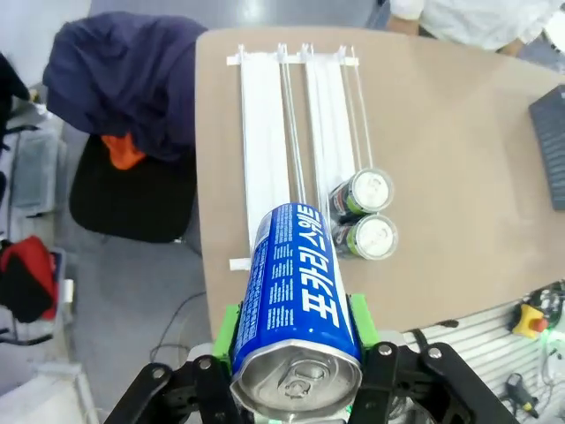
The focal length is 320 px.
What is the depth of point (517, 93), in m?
0.610
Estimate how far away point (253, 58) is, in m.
0.529
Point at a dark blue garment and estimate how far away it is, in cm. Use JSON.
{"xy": [118, 77], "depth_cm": 74.5}
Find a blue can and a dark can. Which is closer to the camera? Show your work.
Blue can: pixel (297, 351), depth: about 10.3 cm
Dark can: pixel (369, 238), depth: about 37.5 cm
Compare the depths: 10.3 < 37.5
Closer: blue can
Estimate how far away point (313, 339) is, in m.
0.103
